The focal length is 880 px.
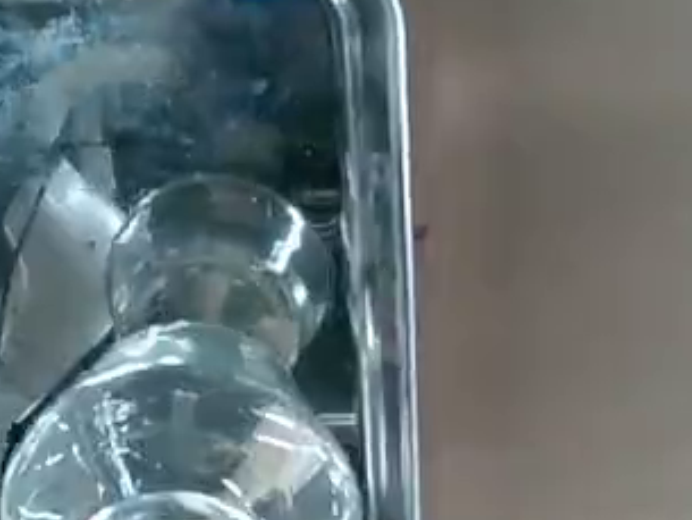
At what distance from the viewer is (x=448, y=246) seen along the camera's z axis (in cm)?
23.7

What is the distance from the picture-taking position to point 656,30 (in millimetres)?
222

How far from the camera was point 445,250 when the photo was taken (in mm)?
237

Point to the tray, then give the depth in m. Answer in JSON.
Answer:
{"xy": [368, 130], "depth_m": 0.219}

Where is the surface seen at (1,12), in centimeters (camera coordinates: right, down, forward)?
(-8.2, -5.9, 20.6)

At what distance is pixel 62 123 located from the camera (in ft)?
0.710

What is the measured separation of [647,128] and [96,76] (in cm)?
13.6

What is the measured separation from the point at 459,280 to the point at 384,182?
39 millimetres

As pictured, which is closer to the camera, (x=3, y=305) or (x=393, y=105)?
(x=393, y=105)

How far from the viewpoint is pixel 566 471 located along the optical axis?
0.265 meters

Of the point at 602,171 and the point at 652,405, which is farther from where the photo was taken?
the point at 652,405

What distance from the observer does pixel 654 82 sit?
22.6 cm

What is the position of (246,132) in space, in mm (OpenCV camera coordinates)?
(-25, -31, 221)

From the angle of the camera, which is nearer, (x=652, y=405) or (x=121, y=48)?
(x=121, y=48)

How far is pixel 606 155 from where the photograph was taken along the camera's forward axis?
0.231 m

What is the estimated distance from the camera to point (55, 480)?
0.147 metres

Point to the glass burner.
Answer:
(184, 448)

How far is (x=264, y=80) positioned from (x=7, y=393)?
11.5 centimetres

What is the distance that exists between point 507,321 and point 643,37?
7.7cm
